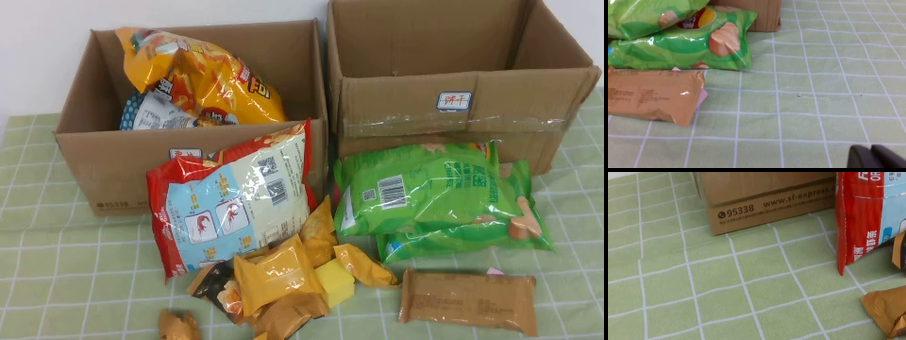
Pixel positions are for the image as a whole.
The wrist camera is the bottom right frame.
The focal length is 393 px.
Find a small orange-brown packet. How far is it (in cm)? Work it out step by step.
Location: (905, 310)
Endpoints: (898, 287), (905, 334)
Span in pixels = √((905 − 898)² + (334 − 287)²) = 48 px
Physical span ≈ 3.7 cm
Depth = focal length × physical span ÷ span in pixels = 393 × 3.7 ÷ 48 = 30.3 cm
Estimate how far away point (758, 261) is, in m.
0.403
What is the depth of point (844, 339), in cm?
31.3
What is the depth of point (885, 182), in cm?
31.2
